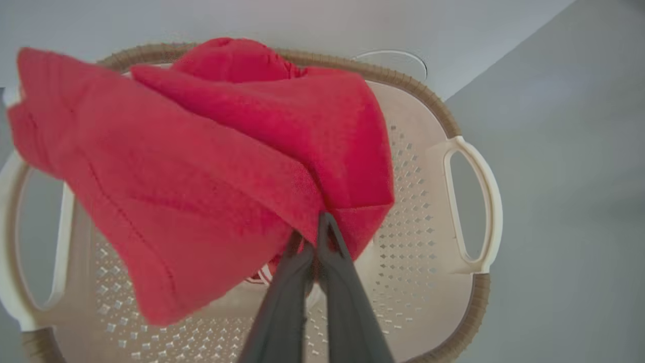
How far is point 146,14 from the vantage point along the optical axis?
0.504 feet

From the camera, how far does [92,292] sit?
0.161m

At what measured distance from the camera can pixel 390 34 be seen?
0.632 feet

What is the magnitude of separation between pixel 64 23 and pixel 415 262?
0.320 metres

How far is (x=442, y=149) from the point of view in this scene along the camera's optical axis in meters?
0.205

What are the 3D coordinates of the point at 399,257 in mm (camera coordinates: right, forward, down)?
(75, 243, 74)

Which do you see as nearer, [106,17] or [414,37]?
[106,17]

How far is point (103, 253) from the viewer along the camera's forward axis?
17.6 cm

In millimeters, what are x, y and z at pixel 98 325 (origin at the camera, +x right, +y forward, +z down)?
(-147, 157, 95)

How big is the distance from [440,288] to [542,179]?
0.375 meters

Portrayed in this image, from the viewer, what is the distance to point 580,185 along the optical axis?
17.49 inches

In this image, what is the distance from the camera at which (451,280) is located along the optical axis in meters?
0.192

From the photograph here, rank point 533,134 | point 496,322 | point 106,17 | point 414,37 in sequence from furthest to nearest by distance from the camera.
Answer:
point 533,134 > point 496,322 > point 414,37 > point 106,17

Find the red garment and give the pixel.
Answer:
[201,171]

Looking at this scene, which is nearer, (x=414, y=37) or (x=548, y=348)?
(x=414, y=37)

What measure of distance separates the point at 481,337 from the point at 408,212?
0.721 feet

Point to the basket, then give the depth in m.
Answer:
(473,201), 0.364 m

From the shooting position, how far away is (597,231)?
424 mm

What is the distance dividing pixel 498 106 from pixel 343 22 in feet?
1.325
